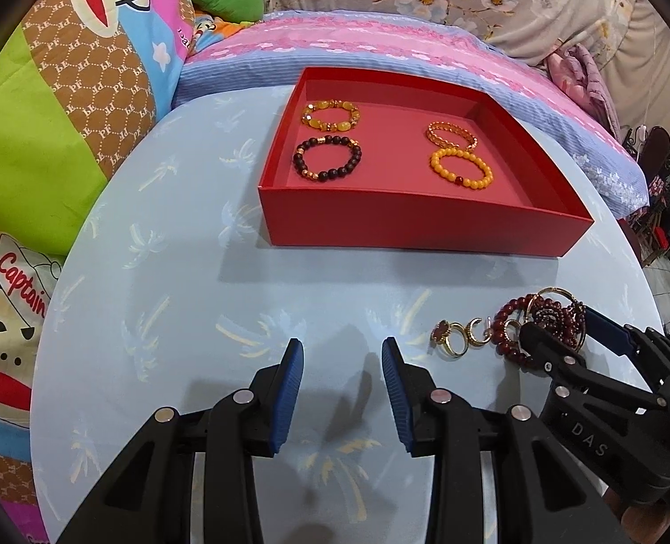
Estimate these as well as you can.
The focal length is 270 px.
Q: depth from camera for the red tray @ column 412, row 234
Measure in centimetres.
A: Estimated at 16.1 cm.
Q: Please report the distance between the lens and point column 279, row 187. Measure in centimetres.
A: Roughly 13.1 cm from the viewpoint.
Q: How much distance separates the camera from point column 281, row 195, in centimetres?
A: Looks like 13.4 cm.
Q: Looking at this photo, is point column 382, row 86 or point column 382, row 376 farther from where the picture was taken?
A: My answer is point column 382, row 86.
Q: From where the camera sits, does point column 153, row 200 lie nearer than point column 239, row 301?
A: No.
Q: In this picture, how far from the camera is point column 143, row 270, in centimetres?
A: About 16.1 cm from the camera.
